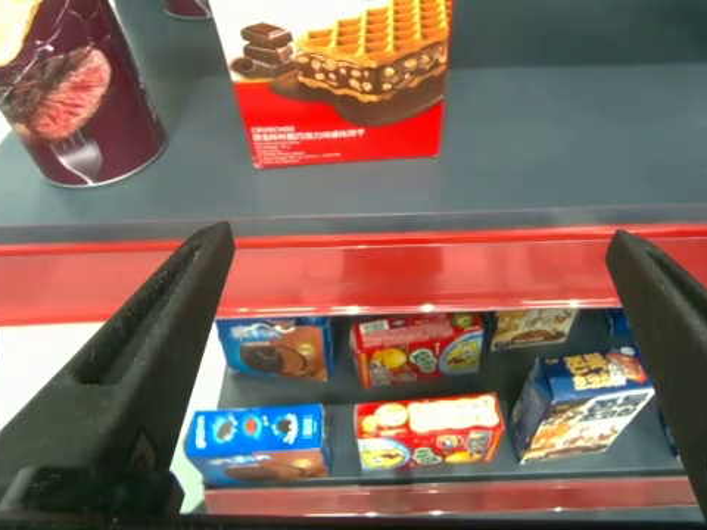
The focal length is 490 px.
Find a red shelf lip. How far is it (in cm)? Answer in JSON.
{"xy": [523, 267], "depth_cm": 22.9}
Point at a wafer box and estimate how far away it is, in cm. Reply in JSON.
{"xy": [338, 64], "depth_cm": 21.1}
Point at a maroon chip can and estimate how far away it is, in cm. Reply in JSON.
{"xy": [43, 49], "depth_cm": 19.8}
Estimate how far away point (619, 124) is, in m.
0.267
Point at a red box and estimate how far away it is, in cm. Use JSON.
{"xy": [421, 432], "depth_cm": 47.5}
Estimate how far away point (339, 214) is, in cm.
22.5
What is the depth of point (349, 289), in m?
0.233
